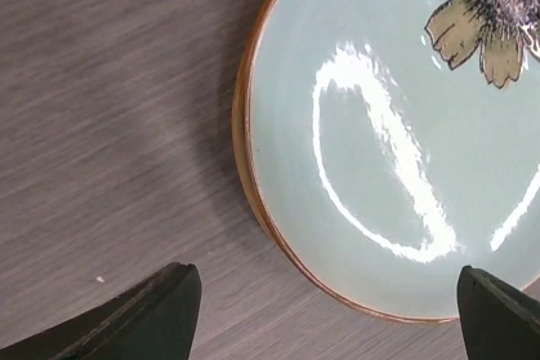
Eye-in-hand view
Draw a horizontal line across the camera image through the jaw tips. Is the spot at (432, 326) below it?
yes
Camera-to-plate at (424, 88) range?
roughly 0.242 m
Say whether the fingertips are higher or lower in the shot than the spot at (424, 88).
lower
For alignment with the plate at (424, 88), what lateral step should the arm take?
right by 0.045 m
